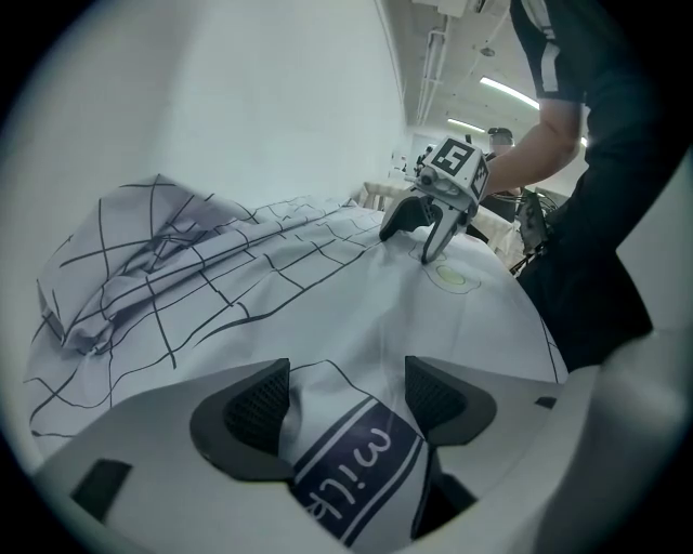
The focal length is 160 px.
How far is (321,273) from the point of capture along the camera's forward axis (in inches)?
7.90

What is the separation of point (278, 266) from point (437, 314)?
195 millimetres

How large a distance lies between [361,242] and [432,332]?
18.7 cm

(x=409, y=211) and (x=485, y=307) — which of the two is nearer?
(x=485, y=307)

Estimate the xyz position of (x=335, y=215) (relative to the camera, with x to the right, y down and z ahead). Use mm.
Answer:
(-30, -151, 382)

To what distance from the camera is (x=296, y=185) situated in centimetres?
49.0

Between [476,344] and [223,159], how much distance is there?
1.604 feet

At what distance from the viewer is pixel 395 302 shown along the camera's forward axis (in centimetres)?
17.1

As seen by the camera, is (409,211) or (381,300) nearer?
(381,300)

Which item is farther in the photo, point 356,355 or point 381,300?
point 381,300

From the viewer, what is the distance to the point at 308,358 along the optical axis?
0.11 meters

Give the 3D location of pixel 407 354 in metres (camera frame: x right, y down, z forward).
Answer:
(0.049, 0.063, 0.123)

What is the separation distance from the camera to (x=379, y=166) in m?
1.69

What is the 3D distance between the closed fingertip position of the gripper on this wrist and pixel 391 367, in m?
0.03

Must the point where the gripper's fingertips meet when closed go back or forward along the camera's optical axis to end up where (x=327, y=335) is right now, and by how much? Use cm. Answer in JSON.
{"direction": "forward", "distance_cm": 2.2}

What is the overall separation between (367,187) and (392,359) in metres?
1.10

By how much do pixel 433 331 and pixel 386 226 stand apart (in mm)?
196

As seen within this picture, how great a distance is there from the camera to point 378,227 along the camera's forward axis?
351 millimetres

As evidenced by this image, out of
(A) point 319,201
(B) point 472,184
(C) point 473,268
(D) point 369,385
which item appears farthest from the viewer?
(A) point 319,201

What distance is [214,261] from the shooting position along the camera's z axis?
0.18 meters

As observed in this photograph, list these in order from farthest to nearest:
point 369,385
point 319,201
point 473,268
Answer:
point 319,201, point 473,268, point 369,385

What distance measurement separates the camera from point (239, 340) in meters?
0.11

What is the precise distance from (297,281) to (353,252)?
0.10 meters

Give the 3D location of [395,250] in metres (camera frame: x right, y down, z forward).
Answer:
(0.082, -0.047, 0.270)

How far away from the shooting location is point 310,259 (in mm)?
220

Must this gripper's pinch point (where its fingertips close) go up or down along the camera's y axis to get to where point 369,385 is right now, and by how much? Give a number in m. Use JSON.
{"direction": "down", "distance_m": 0.020}

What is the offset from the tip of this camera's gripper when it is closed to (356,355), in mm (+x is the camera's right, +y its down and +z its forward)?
(-1, 6, 9)
